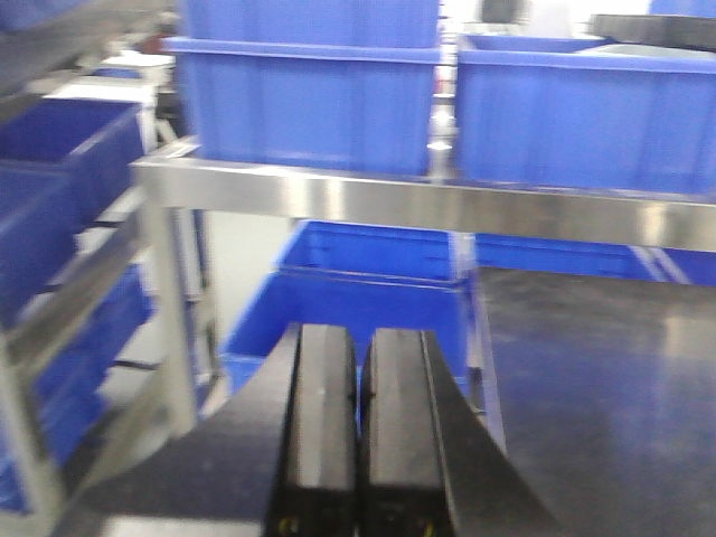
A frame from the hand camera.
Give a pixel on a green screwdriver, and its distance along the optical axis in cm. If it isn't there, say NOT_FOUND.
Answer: NOT_FOUND
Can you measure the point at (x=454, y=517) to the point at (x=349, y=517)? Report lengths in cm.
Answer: 1.8
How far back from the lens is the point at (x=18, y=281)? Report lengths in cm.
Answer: 96.3
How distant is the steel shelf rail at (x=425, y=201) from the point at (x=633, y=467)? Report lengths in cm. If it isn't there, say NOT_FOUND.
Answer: 37.8
